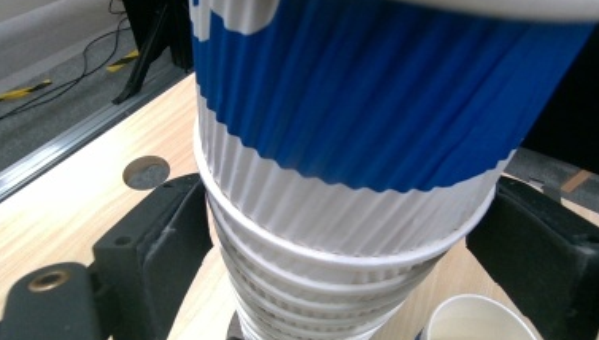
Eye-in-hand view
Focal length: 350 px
What's the camera depth reading for the spot at <129, 78>? No need to be exact. Reply in plain English.
Answer:
Around 1402 millimeters.
What distance is the spot at <85, 161> from the camera at? No need to be exact. Reply in plain English.
Answer:
Estimated at 390 millimeters.
Find the depth of the spot at <207, 272>. No need to be exact. Reply in plain English.
Answer:
That's 323 millimeters.
What is the depth value of the spot at <456, 207>? No need to be exact. Reply in plain English.
Answer:
Its depth is about 63 millimeters.
Tell me how far into the scene the spot at <116, 270> sits, measured from the camera. No need to be exact. Reply in plain English.
Answer:
64 millimeters, roughly.
Can you see whether the spot at <291, 223> or the spot at <123, 48> is farther from the camera? Reply in plain English.
Answer:
I'd go with the spot at <123, 48>.
What's the spatial distance between the spot at <129, 78> and the spot at <291, 223>? No need to be exact. Reply in plain English.
Answer:
I get 1551 millimeters.
